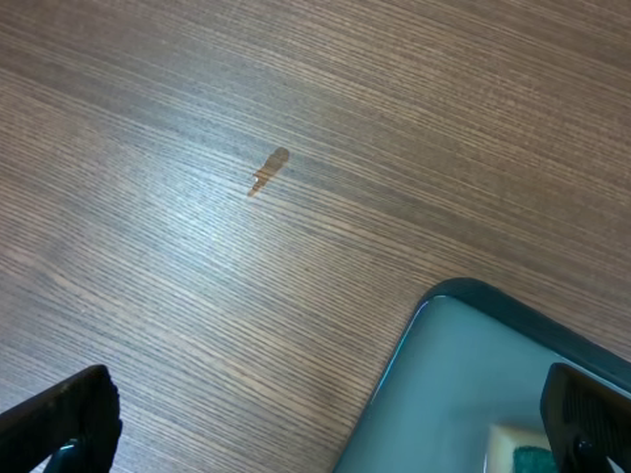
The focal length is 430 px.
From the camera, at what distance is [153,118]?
0.870 feet

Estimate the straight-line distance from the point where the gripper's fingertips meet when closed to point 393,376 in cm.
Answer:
15.3

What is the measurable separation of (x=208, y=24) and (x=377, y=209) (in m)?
0.160

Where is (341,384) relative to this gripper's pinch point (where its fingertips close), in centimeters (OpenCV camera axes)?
(1.2, 4.9, 14.4)

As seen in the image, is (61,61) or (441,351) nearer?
(441,351)

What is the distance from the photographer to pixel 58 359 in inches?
9.72

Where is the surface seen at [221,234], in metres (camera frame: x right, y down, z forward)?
(-0.055, -0.001, 0.253)

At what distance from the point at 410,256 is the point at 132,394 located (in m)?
0.177

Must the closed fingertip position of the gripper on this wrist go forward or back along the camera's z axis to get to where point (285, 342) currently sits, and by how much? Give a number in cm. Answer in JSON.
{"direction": "forward", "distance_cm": 14.8}

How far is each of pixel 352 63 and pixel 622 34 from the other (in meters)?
0.173

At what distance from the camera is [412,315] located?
24.3cm

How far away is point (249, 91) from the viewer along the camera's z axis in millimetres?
266

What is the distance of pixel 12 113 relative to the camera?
0.269 meters

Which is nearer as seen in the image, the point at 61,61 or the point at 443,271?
the point at 443,271

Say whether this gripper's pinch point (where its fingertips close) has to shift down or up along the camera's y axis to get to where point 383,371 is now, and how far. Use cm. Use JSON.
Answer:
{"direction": "down", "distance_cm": 4.2}

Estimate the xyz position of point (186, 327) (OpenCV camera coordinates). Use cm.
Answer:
(-7.4, 5.2, 24.7)

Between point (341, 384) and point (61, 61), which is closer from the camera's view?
point (341, 384)

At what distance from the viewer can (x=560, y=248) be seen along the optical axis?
24.5 cm

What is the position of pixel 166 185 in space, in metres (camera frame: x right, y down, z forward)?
(-0.089, -0.030, 0.259)

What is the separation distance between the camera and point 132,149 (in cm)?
26.3

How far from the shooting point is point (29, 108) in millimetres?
269

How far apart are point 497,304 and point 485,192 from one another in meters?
0.066

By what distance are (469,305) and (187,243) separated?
16.7cm

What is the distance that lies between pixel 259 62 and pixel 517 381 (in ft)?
0.797

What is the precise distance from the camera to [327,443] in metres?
0.235
